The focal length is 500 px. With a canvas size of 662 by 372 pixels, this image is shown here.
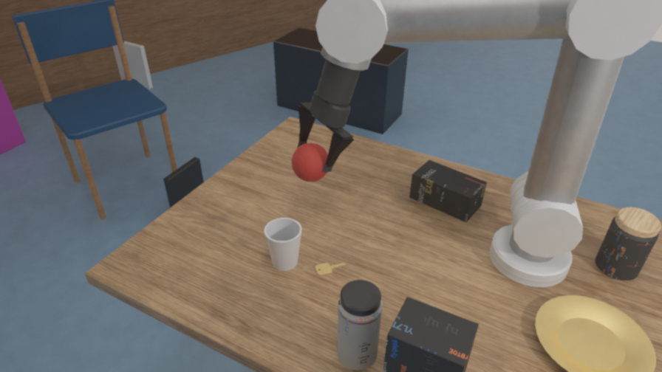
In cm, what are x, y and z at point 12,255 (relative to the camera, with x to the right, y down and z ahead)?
(-136.4, 29.9, 212.4)

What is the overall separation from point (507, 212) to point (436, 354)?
1.800 ft

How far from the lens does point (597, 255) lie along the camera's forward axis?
91.0 centimetres

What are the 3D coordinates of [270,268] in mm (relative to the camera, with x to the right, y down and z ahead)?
(-111, 150, 905)

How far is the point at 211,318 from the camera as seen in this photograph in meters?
0.812

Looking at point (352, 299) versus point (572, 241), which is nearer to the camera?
point (352, 299)

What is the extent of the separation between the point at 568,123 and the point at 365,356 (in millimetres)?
446

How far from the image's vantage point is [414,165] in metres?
1.182

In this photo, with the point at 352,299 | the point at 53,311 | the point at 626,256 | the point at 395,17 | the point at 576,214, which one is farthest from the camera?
the point at 53,311

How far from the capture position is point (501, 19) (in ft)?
2.189

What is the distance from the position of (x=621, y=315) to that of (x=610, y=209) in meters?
0.320

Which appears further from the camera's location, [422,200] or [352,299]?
[422,200]

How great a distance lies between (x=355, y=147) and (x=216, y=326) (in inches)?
23.86

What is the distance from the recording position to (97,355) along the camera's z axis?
1.729 m

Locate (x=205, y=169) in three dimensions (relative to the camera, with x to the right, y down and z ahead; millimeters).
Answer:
(-673, -89, 2666)

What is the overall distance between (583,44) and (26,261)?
87.74 inches

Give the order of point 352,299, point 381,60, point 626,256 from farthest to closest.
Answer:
point 381,60, point 626,256, point 352,299

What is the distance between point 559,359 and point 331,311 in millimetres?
353

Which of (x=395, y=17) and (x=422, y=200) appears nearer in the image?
(x=395, y=17)

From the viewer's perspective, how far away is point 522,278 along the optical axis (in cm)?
86.6

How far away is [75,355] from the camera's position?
1.729m

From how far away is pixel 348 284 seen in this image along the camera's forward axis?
0.692 meters

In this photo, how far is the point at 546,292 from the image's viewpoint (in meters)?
0.862
